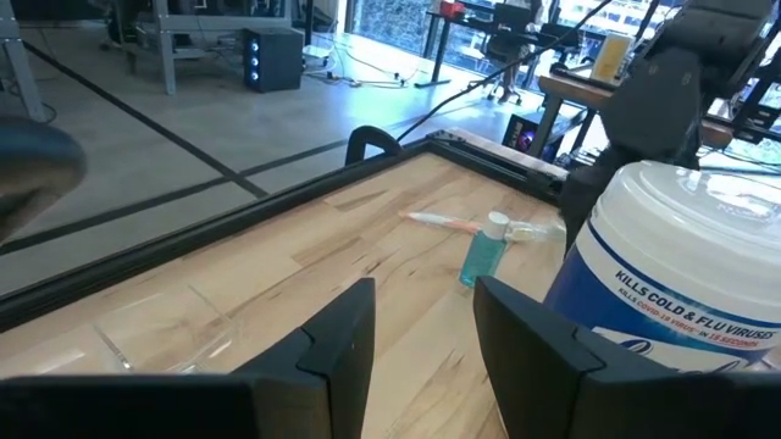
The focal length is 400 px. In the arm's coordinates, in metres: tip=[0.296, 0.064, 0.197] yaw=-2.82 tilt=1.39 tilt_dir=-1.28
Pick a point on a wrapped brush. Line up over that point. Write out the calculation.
Wrapped brush: pixel (437, 220)
Going straight down, the gripper lands: below the picture
Error right in the picture: about 0.087 m
Error up in the picture: about 0.394 m
Picture right, in the arm's axes = (cos(yaw), sin(yaw)) = (cos(-2.82), sin(-2.82)) = (-0.949, -0.316)
Picture up, in the arm's axes = (-sin(yaw), cos(yaw)) = (0.316, -0.949)
Move = error right * picture right + error up * picture up = 0.087 * (-0.949, -0.316) + 0.394 * (0.316, -0.949) = (0.042, -0.401) m
Target = tip + move = (0.296, 0.064) + (0.042, -0.401) = (0.338, -0.337) m
Distance to move = sqrt(0.042^2 + (-0.401)^2) = 0.403 m
Lined up before the move (within 0.02 m)? 0.403 >= 0.02, so no
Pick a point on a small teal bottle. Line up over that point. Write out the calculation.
Small teal bottle: pixel (485, 254)
Going straight down, the gripper lands: below the picture
Error right in the picture: about 0.114 m
Error up in the picture: about 0.257 m
Picture right, in the arm's axes = (cos(yaw), sin(yaw)) = (cos(-2.82), sin(-2.82)) = (-0.949, -0.316)
Picture up, in the arm's axes = (-sin(yaw), cos(yaw)) = (0.316, -0.949)
Move = error right * picture right + error up * picture up = 0.114 * (-0.949, -0.316) + 0.257 * (0.316, -0.949) = (-0.027, -0.280) m
Target = tip + move = (0.296, 0.064) + (-0.027, -0.280) = (0.269, -0.216) m
Distance to move = sqrt((-0.027)^2 + (-0.280)^2) = 0.281 m
Lined up before the move (within 0.02 m)? 0.281 >= 0.02, so no
